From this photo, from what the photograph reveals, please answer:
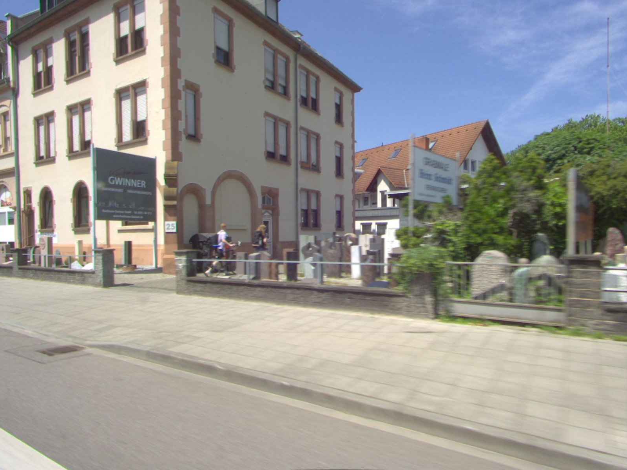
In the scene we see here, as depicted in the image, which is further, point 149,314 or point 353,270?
point 353,270

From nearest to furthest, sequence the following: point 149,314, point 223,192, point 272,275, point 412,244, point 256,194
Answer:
1. point 412,244
2. point 149,314
3. point 272,275
4. point 223,192
5. point 256,194

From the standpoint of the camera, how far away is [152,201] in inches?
561

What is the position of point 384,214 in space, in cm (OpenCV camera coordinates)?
(580, -163, 3106)

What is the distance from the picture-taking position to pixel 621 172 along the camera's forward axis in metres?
11.7

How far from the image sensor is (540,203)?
8085 mm

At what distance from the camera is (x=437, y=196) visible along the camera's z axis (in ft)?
26.0

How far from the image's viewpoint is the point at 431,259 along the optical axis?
587cm

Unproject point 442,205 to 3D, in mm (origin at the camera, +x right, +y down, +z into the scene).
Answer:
(2512, -556, 7346)

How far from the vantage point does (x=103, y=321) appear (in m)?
7.20

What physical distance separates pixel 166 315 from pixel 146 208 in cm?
779

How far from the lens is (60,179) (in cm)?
1917

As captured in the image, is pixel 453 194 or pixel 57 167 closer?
pixel 453 194

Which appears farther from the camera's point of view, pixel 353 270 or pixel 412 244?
pixel 353 270

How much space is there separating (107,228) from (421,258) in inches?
600

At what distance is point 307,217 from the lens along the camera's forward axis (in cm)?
2240

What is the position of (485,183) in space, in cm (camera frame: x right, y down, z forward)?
(411, -119, 897)

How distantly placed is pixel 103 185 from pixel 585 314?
523 inches

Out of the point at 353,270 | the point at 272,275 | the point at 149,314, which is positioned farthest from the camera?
the point at 353,270

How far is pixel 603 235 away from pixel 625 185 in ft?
6.74

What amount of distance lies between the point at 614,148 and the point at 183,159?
15477 millimetres

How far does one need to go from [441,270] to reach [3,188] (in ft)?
85.9

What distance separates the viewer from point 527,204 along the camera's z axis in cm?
794
